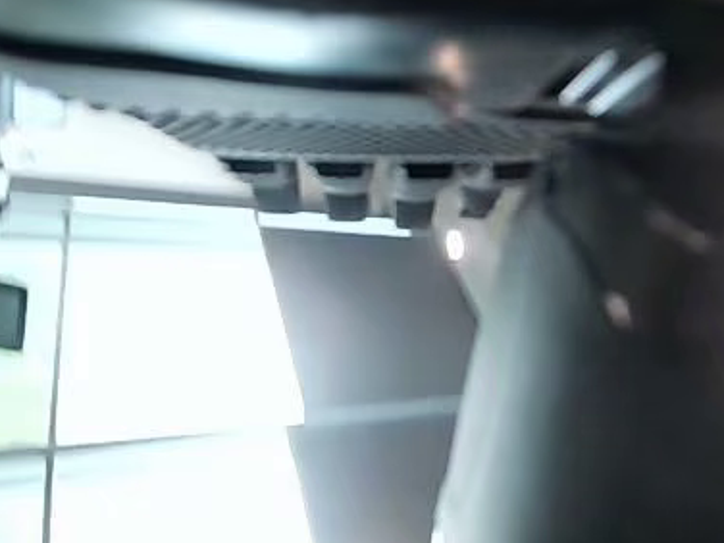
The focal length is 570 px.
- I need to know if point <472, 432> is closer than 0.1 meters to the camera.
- yep
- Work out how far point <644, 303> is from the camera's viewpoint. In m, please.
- approx. 0.054 meters
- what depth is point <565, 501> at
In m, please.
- approx. 0.061 meters
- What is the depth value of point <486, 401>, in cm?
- approx. 7.0 centimeters
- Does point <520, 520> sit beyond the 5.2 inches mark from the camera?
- nope
